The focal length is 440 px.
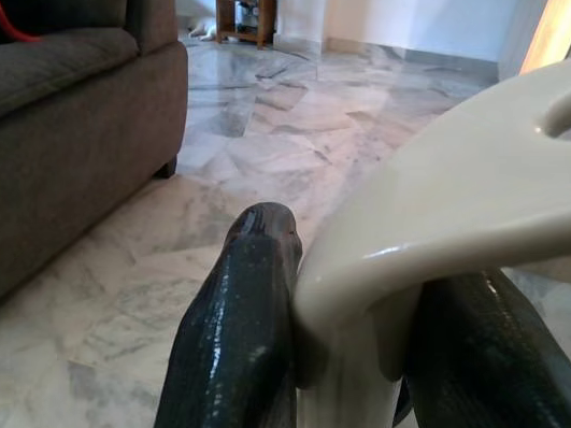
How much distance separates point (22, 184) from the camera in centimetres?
89.0

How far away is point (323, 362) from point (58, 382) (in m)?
0.993

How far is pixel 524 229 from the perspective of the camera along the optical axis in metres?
0.071

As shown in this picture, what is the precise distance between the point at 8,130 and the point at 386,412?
3.170ft

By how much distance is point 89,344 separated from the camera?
3.135 feet

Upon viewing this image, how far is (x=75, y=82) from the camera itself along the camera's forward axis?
0.940 m

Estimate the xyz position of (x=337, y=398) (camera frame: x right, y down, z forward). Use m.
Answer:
(0.009, 0.034, 0.078)

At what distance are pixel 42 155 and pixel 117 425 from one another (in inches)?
22.27

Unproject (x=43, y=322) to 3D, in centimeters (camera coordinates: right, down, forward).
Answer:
(-56.0, 25.0, 100.0)

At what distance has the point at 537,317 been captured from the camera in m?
0.068

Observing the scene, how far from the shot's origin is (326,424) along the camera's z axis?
0.272 feet

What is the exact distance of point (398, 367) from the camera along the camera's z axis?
7.8 cm

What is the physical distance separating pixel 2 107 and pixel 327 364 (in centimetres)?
97.0

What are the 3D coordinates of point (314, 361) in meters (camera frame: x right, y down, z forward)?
(0.005, 0.024, 0.070)

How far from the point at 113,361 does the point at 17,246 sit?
31.8 cm

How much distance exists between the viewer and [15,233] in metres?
0.907

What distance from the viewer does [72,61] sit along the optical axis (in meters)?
0.937

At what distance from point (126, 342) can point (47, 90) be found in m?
0.557
